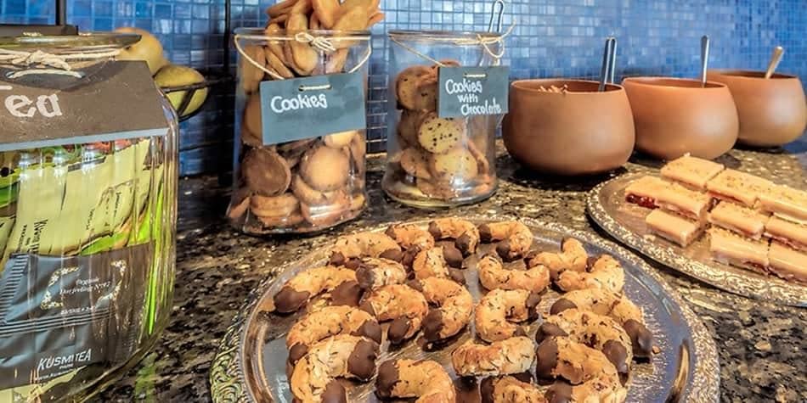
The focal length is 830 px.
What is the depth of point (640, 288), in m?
0.94
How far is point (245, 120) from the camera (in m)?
1.06
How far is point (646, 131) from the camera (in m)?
1.45
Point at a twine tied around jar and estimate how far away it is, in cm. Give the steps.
Position in the image: (301, 38)
Opposite edges: (236, 47), (370, 48)
Size in the image = sqrt((370 - 236)^2 + (48 - 47)^2) = 134 px
Actual size: about 16.4 cm
Depth = focal length * actual size / size in the image = 830 * 16.4 / 134 = 101.6 cm
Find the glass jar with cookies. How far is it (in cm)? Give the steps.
Position in the image: (431, 136)
Opposite edges: (435, 32), (438, 205)
Size in the image = sqrt((438 - 435)^2 + (205 - 32)^2) = 173 px
Actual size: about 24.8 cm
Depth = focal length * actual size / size in the image = 830 * 24.8 / 173 = 119.0 cm
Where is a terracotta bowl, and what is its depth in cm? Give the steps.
Position in the image: (568, 126)
Opposite edges: (504, 121), (634, 133)
Size in the image = sqrt((634 - 504)^2 + (133 - 121)^2) = 131 px
Actual size: about 20.3 cm
Depth = focal length * actual size / size in the image = 830 * 20.3 / 131 = 128.6 cm
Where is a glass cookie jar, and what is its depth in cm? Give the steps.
Position in the image: (305, 159)
Opposite edges: (291, 232), (298, 32)
Size in the image = sqrt((298 - 291)^2 + (232 - 32)^2) = 200 px
Actual size: about 25.3 cm
Depth = focal length * actual size / size in the image = 830 * 25.3 / 200 = 105.0 cm
